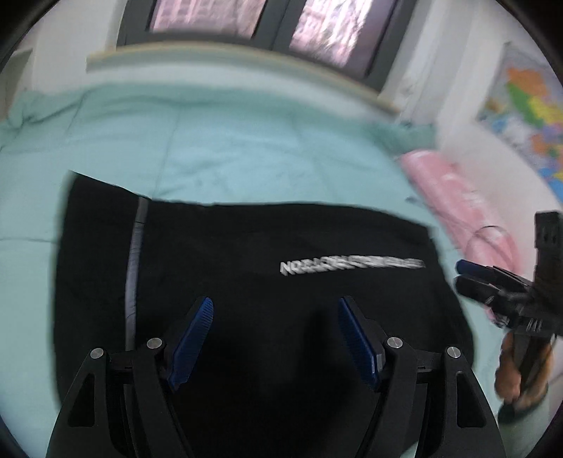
Distance of the bed near 211,141 from the lens? In m, please.
Answer: 0.449
please estimate depth for the spot at 121,106
In m, please.
Answer: 0.433
I'd like the distance from the camera to the spot at 330,93. In m, please.
Answer: 0.727
Estimate the distance from the camera to the spot at 423,89. In m, please.
Answer: 0.698
how far is the spot at 330,93 from the spot at 155,189 in real life
In m, please.
Answer: 0.789
